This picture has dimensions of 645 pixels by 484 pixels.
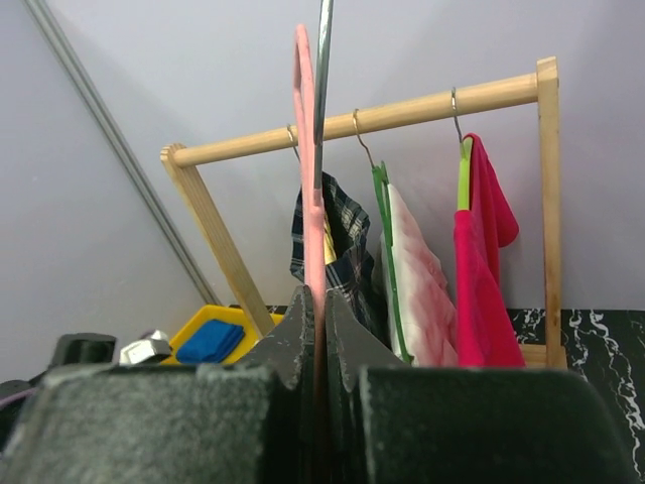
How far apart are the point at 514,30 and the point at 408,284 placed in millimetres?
413

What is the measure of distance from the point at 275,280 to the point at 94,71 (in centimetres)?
66.9

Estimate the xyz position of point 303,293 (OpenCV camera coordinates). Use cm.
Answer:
(-0.8, 1.6, 13.3)

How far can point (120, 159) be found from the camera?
3.308ft

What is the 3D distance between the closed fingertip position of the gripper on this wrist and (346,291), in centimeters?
27.8

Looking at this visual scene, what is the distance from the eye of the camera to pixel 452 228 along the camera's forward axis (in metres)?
0.82

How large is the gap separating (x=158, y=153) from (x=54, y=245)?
31.4 cm

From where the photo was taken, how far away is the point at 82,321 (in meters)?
0.91

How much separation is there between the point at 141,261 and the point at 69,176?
0.27 m

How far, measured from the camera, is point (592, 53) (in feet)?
1.85

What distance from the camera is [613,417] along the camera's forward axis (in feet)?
2.07

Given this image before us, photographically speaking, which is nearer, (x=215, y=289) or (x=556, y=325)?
(x=556, y=325)

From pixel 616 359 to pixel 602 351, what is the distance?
2.6 cm

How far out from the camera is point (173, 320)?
1.13m

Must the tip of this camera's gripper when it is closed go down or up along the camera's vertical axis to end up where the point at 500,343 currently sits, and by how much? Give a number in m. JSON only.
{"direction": "down", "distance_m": 0.078}

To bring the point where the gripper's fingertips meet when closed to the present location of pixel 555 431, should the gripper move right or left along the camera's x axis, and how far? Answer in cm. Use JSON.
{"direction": "right", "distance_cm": 2.0}

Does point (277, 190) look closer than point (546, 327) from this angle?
No

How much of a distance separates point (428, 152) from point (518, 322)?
1.397 ft

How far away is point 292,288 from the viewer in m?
1.11

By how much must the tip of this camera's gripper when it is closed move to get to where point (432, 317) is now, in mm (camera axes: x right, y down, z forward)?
(132, 67, 332)

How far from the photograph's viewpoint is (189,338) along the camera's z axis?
3.686 feet

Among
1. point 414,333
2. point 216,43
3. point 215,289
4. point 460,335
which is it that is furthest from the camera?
point 215,289

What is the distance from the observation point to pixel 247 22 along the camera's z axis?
0.71m

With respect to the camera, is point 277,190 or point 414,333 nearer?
point 414,333

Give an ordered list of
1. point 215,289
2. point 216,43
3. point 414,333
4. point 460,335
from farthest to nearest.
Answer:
point 215,289, point 216,43, point 414,333, point 460,335

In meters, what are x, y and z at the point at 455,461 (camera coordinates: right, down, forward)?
(0.010, 0.016, 0.029)

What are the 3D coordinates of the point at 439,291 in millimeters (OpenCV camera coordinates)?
(158, 64, 551)
